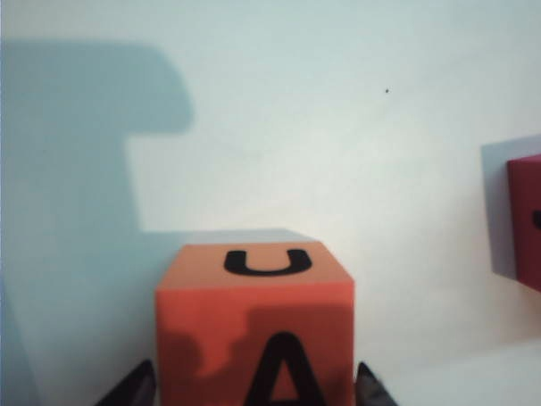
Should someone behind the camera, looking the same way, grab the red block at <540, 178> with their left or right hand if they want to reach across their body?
Left

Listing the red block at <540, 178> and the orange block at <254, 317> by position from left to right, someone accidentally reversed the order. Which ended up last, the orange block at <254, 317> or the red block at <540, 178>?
The orange block

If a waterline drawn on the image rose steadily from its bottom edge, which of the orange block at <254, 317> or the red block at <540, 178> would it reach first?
The orange block

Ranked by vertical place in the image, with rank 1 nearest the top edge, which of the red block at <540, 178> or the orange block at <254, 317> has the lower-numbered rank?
The red block

